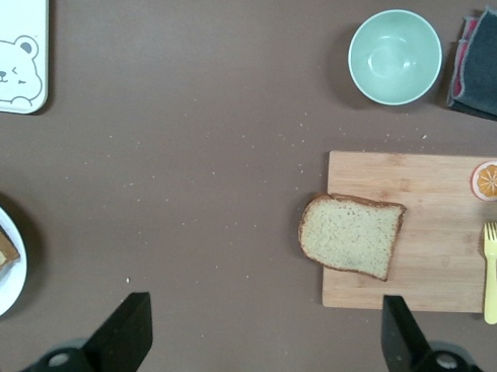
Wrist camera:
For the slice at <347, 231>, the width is 0.14 m.
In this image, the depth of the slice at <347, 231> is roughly 0.56 m.
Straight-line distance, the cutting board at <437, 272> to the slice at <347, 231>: 0.16 m.
